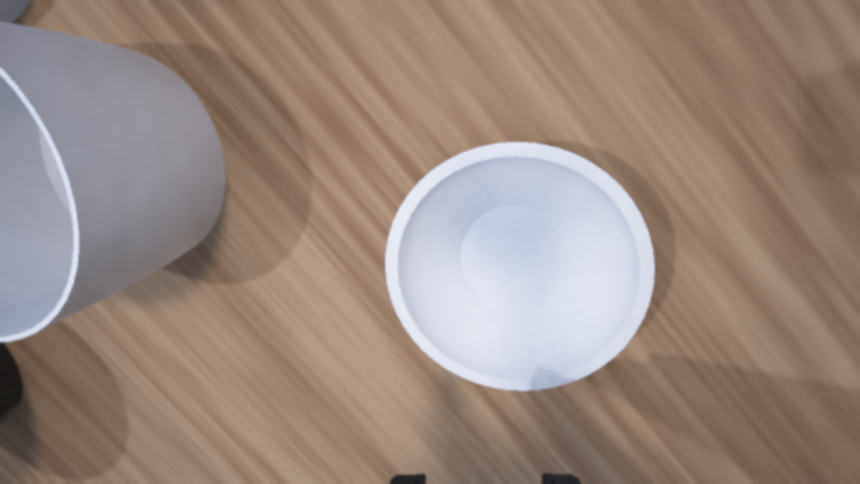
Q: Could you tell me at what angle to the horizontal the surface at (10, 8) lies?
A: 90°
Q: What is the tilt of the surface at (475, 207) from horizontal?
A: 33°
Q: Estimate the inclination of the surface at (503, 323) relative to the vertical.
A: 56°
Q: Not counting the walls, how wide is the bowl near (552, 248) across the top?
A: 7.3 cm
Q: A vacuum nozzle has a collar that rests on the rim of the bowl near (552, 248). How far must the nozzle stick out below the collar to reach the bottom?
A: 1.7 cm
